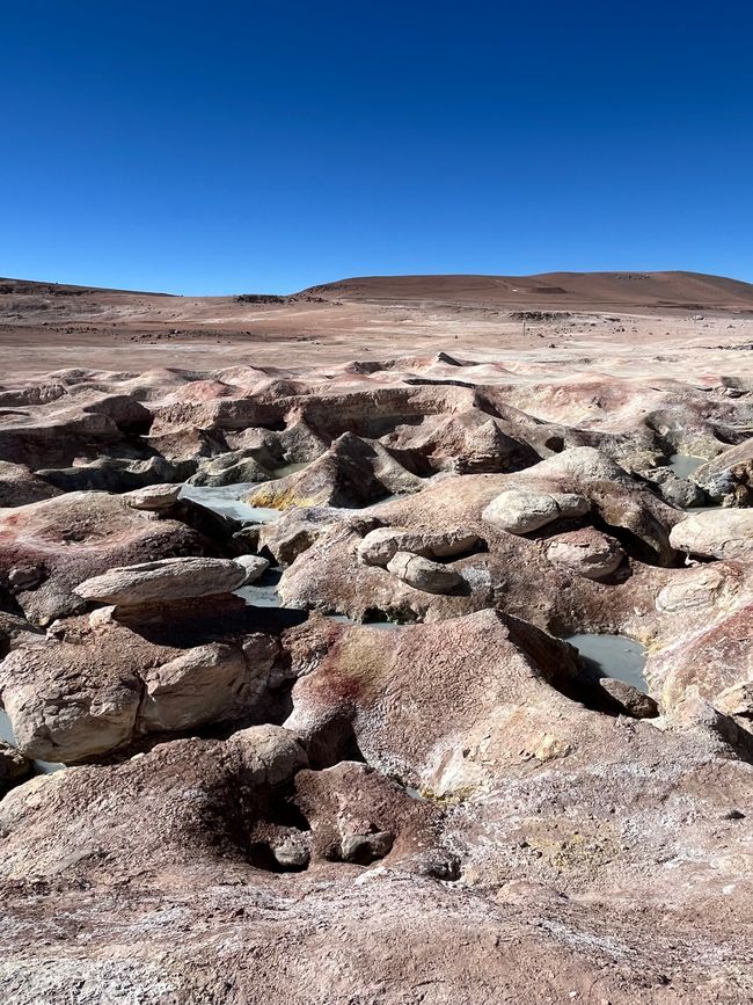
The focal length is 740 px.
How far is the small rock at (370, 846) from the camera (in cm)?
480.9
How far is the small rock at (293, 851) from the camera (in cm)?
479.7
